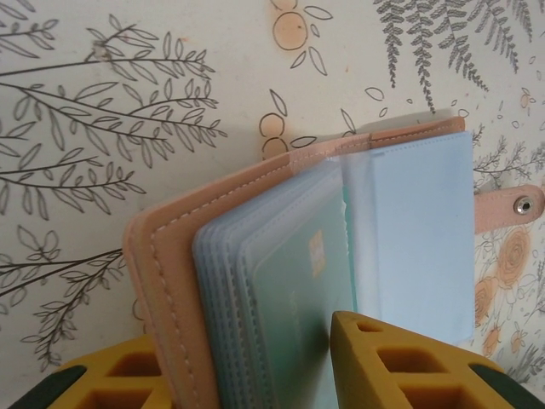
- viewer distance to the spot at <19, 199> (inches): 2.9
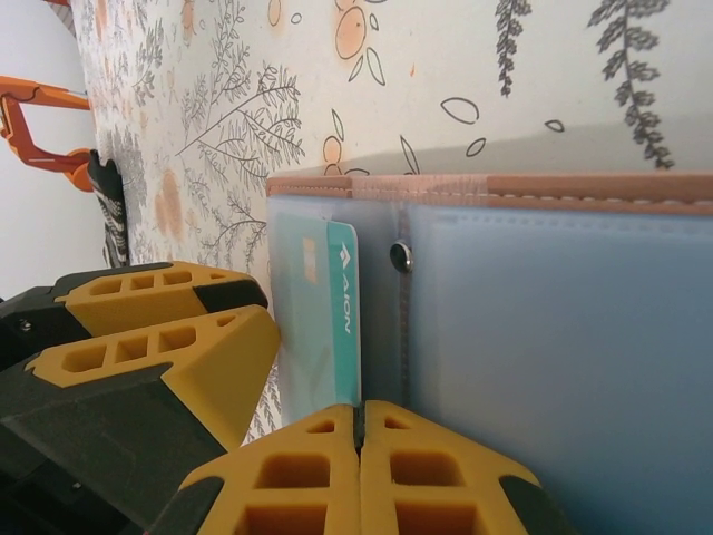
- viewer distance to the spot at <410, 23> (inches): 3.5
